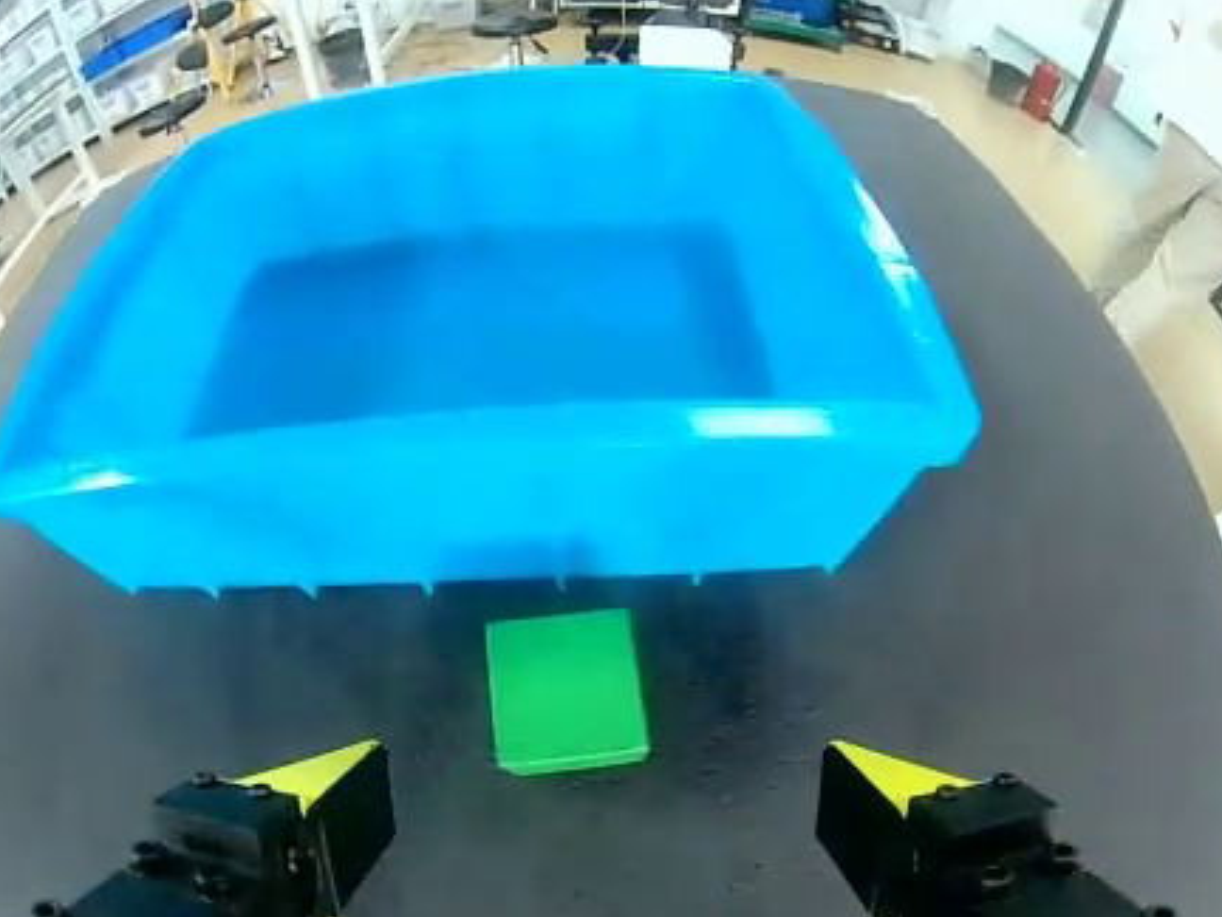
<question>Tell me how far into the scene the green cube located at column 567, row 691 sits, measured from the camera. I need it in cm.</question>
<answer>The green cube located at column 567, row 691 sits 11.5 cm from the camera.</answer>
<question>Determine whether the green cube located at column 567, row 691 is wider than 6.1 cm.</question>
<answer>no</answer>
